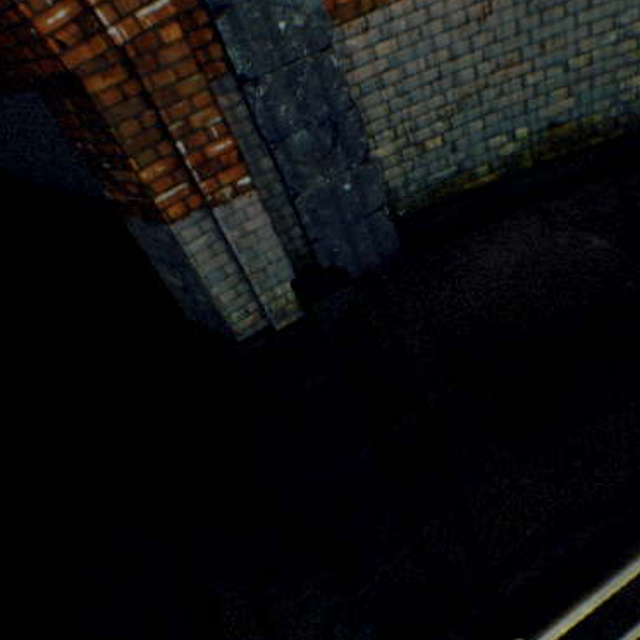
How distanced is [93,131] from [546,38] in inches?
127

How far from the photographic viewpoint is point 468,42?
4.11m

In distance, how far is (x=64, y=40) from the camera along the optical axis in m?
3.50

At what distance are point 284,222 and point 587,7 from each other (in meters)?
2.66

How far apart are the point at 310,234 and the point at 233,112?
0.95 meters

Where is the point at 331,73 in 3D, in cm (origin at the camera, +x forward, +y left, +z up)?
(385, -11, 158)

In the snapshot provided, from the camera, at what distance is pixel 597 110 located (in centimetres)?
440

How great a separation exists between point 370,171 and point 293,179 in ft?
1.93

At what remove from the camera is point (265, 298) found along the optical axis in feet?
14.7

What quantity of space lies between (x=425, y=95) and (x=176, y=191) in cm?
194

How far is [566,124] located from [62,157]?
19.6 feet

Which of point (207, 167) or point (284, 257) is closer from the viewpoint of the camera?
point (207, 167)

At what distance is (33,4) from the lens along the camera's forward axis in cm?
340

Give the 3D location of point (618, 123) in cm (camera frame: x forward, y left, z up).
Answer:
(444, -246, 159)

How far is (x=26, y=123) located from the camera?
7681 mm

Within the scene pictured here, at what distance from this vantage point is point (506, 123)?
4.43m

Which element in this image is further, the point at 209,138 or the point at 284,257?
the point at 284,257

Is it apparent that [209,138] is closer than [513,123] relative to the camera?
Yes

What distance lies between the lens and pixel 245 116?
3998 millimetres

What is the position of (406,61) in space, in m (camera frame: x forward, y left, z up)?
(4.11, -0.65, 1.80)

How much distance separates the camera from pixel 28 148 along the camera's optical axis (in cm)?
852
